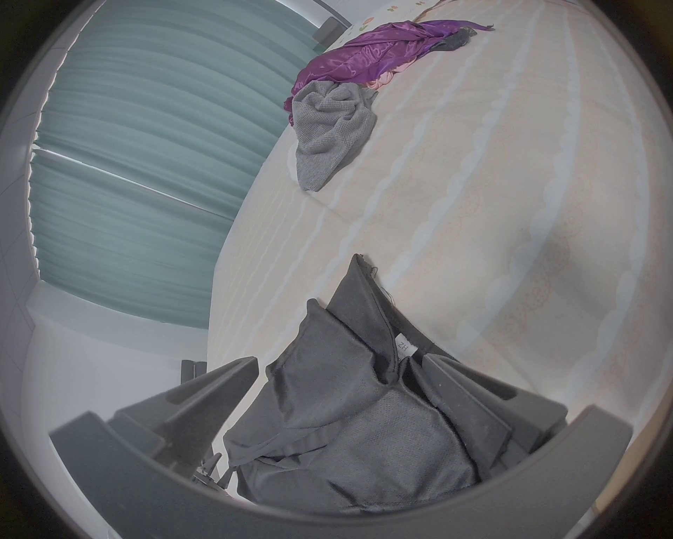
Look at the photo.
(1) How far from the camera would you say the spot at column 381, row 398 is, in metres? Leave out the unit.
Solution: 0.123
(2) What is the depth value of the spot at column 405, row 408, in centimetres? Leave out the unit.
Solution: 10.5
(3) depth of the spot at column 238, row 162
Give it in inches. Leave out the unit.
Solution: 47.1
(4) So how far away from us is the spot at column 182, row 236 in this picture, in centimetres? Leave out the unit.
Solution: 136.0
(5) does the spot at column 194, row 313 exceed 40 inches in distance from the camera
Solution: yes
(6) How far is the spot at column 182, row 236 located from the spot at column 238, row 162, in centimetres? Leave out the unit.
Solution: 86.1
